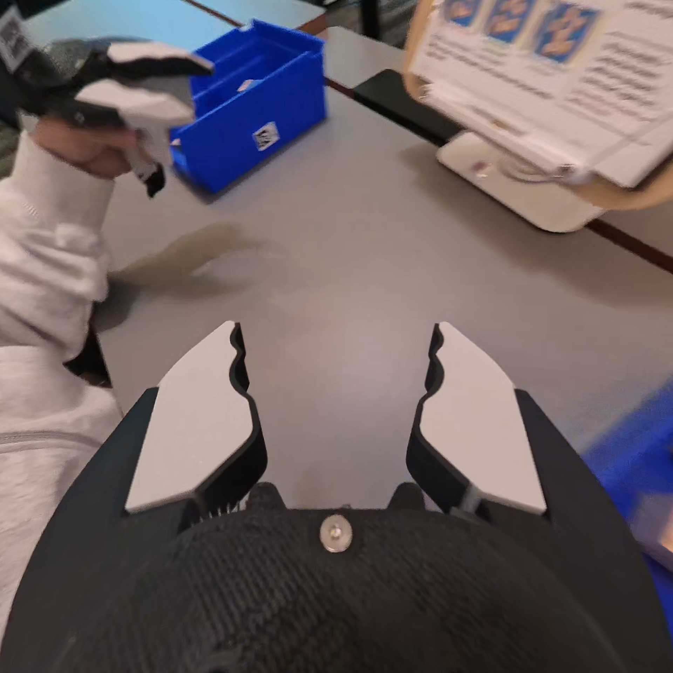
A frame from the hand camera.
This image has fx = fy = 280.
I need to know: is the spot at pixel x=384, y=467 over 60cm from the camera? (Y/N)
N
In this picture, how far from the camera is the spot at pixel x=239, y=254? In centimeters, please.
41.5cm
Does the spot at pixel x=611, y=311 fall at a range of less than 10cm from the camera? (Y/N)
N
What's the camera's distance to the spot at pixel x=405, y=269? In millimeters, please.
360mm
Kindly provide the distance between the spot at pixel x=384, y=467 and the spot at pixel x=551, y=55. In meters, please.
0.400m
